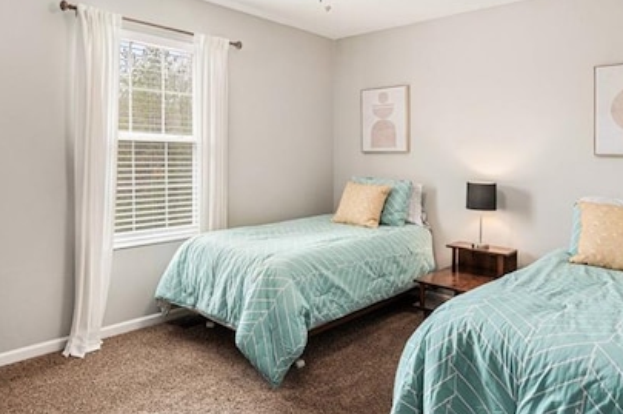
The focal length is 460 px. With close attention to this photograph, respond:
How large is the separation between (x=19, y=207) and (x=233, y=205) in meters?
1.67

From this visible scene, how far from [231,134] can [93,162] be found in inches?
50.2

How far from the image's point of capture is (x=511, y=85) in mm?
3776

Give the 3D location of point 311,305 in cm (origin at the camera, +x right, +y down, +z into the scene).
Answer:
(0, 60, 291)

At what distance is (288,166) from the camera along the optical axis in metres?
4.60

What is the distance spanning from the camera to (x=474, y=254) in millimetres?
3957

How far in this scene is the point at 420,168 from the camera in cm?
444

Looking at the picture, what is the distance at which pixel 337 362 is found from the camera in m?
3.03

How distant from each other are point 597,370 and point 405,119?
3.23 m

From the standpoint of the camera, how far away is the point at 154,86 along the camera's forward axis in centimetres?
352

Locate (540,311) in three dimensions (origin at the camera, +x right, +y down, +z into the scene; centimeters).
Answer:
(97, 44, 199)

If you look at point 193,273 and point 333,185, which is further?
point 333,185

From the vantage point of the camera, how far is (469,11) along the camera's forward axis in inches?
155

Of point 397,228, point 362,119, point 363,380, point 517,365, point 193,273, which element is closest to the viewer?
point 517,365

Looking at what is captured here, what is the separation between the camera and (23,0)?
282 cm

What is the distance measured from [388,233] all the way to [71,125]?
8.05 feet

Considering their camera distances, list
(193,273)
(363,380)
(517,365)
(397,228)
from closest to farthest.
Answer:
1. (517,365)
2. (363,380)
3. (193,273)
4. (397,228)

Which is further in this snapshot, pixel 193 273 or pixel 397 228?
pixel 397 228

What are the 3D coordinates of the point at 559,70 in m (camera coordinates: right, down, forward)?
(1.94, -1.08, 3.51)

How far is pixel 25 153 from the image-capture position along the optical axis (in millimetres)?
2909

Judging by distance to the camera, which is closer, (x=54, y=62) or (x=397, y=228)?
(x=54, y=62)

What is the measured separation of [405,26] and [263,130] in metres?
1.72

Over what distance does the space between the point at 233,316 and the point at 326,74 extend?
2.98 metres
